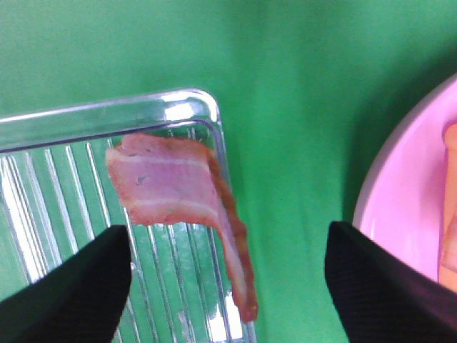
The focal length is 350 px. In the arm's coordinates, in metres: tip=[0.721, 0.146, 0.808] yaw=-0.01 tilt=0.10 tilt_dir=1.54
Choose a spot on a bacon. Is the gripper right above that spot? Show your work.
Bacon: pixel (171, 190)
Where the gripper would land: (224, 192)
Error right in the image ≈ -0.028 m
Error up in the image ≈ -0.005 m
Image right, in the arm's axes = (cos(yaw), sin(yaw)) = (cos(-0.01), sin(-0.01)) = (1.000, -0.010)
Image up, in the arm's axes = (-sin(yaw), cos(yaw)) = (0.010, 1.000)
Move = error right × image right + error up × image up = -0.028 × (1.000, -0.010) + (-0.005) × (0.010, 1.000) = (-0.028, -0.005) m
Goal = tip + move = (0.721, 0.146) + (-0.028, -0.005) = (0.693, 0.141) m
Distance to move = √((-0.028)² + (-0.005)²) = 0.028 m
Lined up (within 0.02 m)? 0.028 ≥ 0.02, so no
